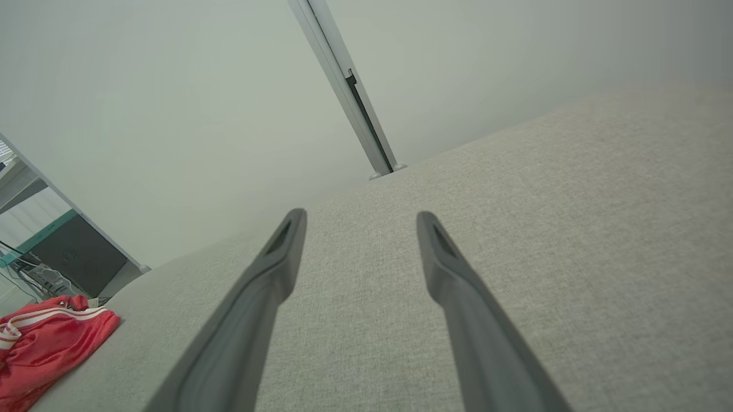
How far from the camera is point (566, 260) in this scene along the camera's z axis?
18.8cm

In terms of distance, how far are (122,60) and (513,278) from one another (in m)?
0.901

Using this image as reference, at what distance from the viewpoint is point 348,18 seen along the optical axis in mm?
558

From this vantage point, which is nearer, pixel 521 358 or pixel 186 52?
pixel 521 358

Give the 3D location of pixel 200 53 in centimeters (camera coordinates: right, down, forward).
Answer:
(-37.0, -33.6, 61.8)

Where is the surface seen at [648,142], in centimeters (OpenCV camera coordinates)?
(25.8, -5.4, 24.2)

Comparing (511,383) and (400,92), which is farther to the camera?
(400,92)

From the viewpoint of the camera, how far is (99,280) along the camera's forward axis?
1704 mm

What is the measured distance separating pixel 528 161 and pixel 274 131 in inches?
23.20

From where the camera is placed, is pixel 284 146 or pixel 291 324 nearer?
pixel 291 324

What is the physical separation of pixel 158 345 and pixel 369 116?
0.571 metres

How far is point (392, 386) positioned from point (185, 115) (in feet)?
2.571

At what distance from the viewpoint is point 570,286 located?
0.173 meters

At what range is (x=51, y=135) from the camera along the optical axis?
763 mm

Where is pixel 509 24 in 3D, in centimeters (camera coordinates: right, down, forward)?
(28.5, -35.0, 53.6)

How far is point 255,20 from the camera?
0.575 m

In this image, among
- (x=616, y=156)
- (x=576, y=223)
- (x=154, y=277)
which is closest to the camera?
(x=576, y=223)

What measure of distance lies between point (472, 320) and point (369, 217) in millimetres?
274

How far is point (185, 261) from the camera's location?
20.93 inches

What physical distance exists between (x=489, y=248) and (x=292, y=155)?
61.1 cm

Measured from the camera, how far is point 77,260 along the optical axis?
1609 millimetres

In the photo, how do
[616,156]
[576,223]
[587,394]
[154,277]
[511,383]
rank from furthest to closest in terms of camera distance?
[154,277] → [616,156] → [576,223] → [587,394] → [511,383]

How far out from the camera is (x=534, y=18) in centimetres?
52.7
